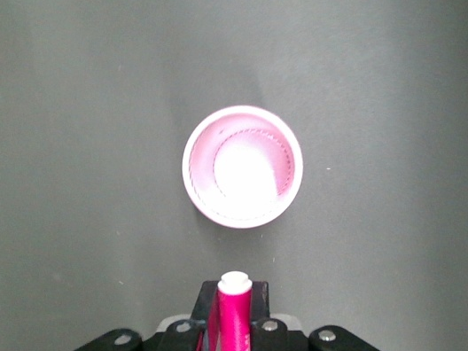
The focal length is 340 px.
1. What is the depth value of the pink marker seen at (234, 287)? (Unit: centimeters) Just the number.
14.5
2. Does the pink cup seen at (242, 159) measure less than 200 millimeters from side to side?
Yes.
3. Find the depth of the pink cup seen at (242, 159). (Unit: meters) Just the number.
0.349
